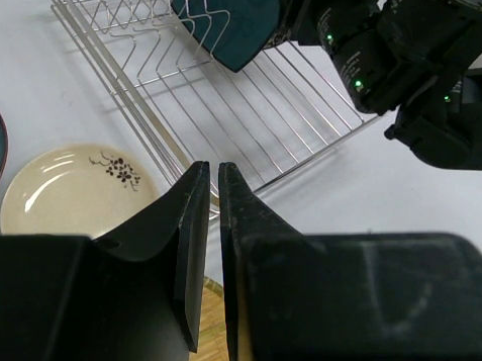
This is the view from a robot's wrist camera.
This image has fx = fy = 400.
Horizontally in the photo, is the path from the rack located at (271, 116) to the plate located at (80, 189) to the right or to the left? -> left
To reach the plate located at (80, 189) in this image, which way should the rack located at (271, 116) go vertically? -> down
